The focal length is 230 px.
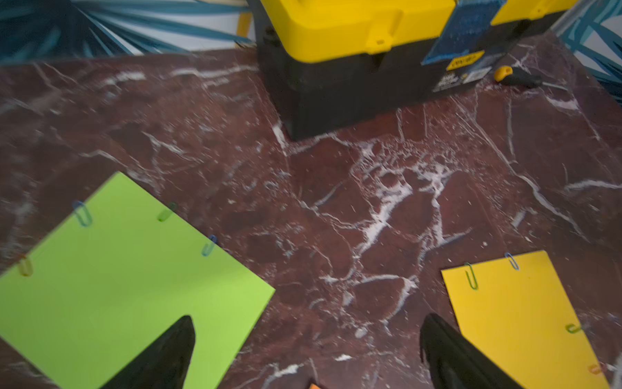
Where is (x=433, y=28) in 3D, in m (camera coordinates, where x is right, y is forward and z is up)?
(0.108, 0.203, 0.136)

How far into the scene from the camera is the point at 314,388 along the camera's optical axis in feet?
0.689

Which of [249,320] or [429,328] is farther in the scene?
[249,320]

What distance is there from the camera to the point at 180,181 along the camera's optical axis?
0.264m

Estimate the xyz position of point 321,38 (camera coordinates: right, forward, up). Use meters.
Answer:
(0.007, 0.162, 0.102)

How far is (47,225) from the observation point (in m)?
0.228

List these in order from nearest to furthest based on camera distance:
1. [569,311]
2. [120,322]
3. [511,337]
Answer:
[120,322] → [511,337] → [569,311]

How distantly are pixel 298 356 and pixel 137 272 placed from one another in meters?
0.171

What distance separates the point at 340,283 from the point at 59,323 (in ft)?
0.840

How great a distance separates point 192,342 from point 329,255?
0.580ft

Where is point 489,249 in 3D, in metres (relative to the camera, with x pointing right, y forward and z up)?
(0.222, 0.291, -0.064)

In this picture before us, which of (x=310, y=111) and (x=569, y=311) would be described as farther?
(x=569, y=311)

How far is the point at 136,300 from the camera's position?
0.215 metres

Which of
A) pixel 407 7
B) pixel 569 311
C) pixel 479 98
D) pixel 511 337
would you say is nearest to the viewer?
pixel 407 7

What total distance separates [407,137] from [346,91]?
0.142 m

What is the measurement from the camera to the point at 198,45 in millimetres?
356

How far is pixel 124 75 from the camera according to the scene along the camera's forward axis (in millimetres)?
305

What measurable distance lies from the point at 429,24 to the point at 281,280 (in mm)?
259

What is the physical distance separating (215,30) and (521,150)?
49.8 cm

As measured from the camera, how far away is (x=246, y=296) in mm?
231

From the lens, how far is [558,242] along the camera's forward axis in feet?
1.014

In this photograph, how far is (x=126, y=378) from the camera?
2.51 inches
